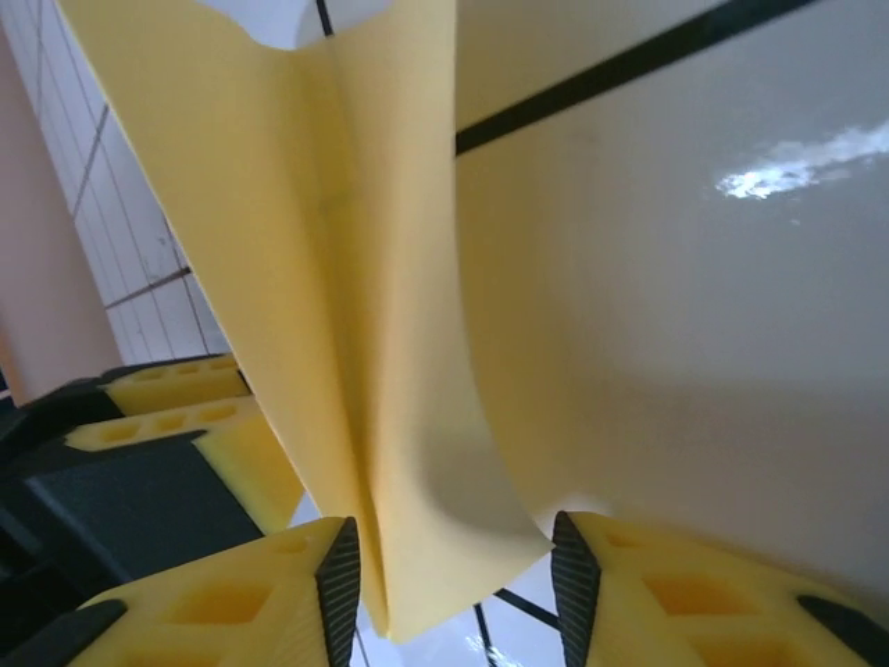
(1) left/right + up/down from the gripper axis to the creased yellow paper seen at 297,166
Reply in plain English.
Solution: 0.036 m to the left and 0.051 m up to line up with the creased yellow paper seen at 297,166.
(2) how far ahead along the gripper direction is the creased yellow paper seen at 297,166
Tell me briefly.
Solution: It's 0.064 m.
